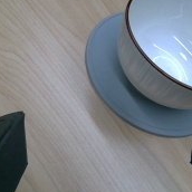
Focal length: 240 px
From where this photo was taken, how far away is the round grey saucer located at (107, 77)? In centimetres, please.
24.1

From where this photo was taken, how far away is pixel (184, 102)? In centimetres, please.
19.0

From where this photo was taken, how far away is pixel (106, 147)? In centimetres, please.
21.1

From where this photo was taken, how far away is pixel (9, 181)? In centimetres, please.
7.8

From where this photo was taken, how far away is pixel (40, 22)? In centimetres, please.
25.5

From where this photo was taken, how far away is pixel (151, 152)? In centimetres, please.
22.1

